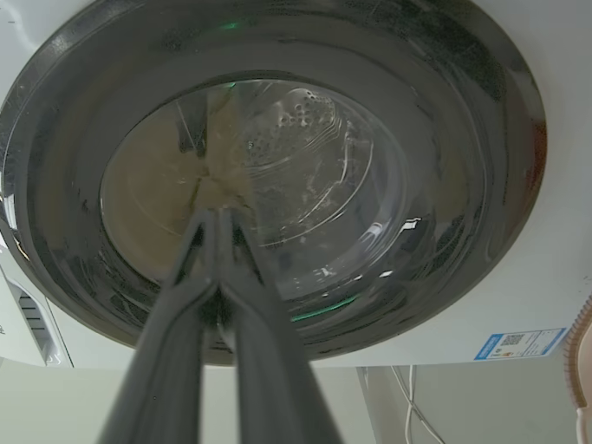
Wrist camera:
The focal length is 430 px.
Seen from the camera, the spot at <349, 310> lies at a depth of 0.517 m.
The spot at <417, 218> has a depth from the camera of 0.431 m.
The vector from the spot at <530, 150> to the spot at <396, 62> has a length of 0.151 m.
